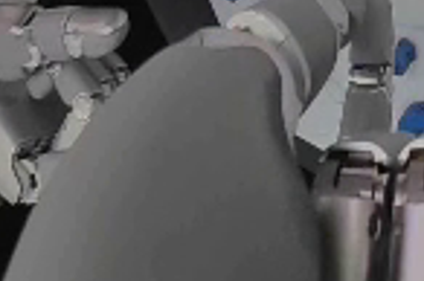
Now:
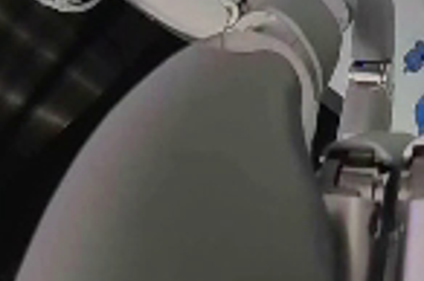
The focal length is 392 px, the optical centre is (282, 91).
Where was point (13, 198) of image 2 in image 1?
out of view
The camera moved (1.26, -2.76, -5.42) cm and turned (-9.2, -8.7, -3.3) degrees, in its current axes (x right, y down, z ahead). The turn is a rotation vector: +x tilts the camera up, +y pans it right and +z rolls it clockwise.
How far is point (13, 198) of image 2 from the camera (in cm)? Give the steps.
In image 1: out of view, so can't triangulate
Depth: about 113.1 cm
